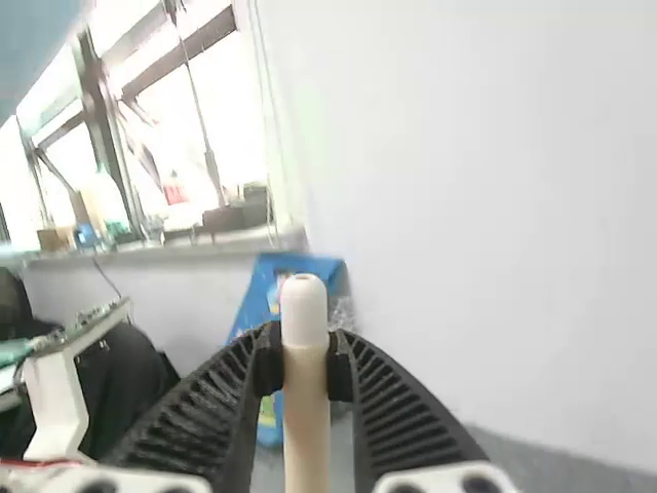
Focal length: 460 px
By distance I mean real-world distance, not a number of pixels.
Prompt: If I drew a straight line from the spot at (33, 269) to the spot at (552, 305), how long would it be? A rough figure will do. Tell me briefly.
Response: It comes to 2.1 m.

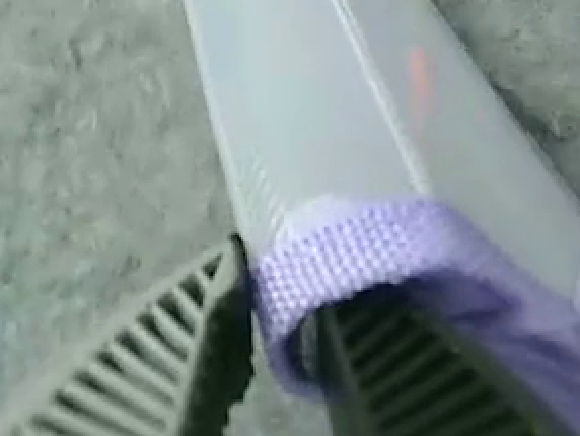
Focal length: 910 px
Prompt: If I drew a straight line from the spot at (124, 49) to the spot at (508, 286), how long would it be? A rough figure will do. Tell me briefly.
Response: It comes to 0.2 m.

